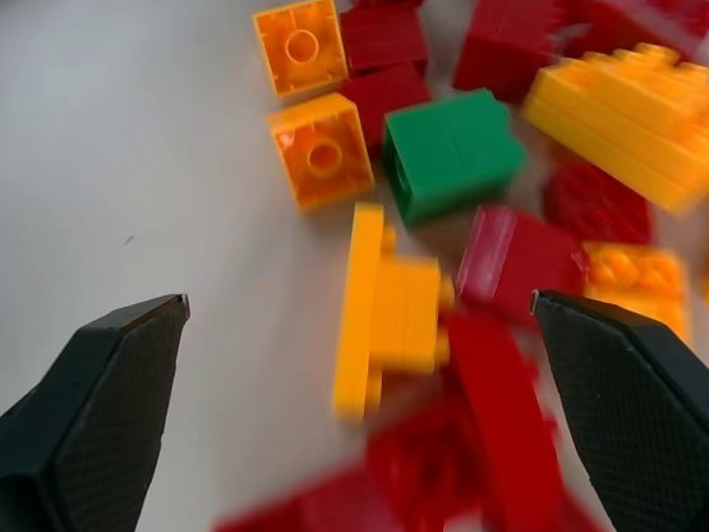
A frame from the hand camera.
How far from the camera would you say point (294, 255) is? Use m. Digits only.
0.177
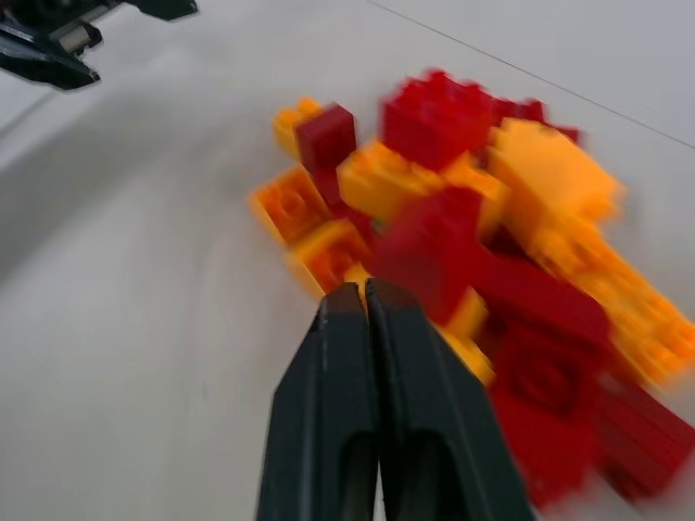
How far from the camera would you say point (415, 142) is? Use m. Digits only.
0.160
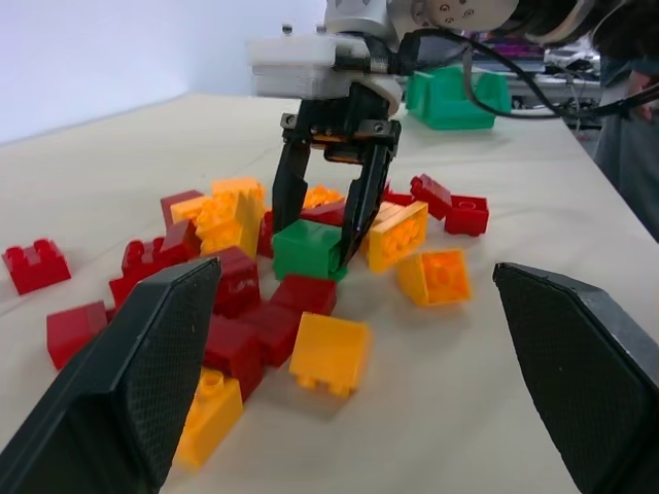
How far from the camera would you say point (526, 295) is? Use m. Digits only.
0.088
